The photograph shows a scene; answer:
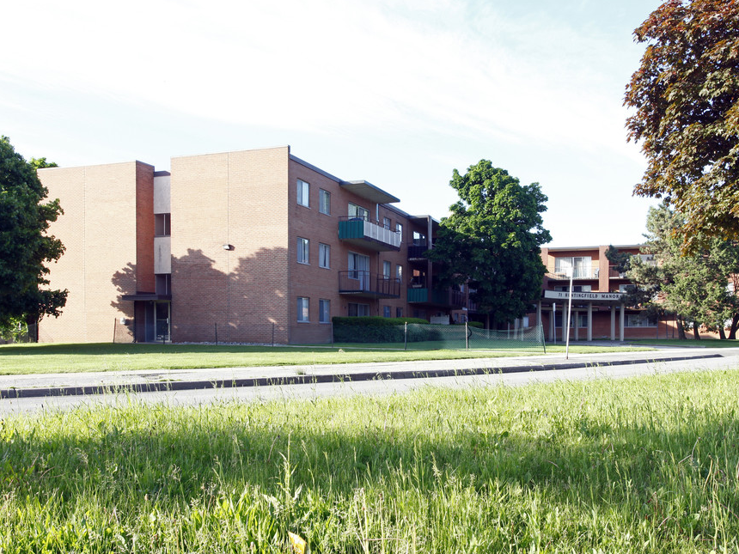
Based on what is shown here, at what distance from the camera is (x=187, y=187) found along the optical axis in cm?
3446

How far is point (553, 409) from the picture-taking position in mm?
6652

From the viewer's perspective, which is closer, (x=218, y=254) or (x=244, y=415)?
(x=244, y=415)

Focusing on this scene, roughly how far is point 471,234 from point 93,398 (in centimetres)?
3646

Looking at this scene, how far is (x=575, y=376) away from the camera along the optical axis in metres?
14.1

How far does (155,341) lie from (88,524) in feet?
112

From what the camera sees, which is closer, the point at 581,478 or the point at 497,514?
the point at 497,514

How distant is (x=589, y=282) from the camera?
214ft

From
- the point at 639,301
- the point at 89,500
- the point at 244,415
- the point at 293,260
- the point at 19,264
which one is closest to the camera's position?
the point at 89,500

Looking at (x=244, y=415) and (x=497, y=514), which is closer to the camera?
(x=497, y=514)

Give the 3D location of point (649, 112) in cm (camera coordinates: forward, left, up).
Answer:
(1400, -620, 366)

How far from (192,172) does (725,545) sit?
111 ft

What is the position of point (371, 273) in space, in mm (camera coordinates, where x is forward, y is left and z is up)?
(42425, -155, 232)

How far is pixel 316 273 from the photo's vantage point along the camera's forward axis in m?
35.7

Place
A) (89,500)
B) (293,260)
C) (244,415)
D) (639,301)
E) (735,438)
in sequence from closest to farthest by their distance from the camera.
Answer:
(89,500) < (735,438) < (244,415) < (293,260) < (639,301)

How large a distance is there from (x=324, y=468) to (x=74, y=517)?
1.53 m

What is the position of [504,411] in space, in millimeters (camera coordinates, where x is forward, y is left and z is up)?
(6536, -1380, -1373)

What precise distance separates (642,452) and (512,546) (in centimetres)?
211

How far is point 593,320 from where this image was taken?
6695cm

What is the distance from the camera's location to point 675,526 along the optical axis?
3156 millimetres

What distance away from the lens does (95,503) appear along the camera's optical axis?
345 cm

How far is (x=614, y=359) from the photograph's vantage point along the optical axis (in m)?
22.8

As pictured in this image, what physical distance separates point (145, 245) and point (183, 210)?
10.8ft
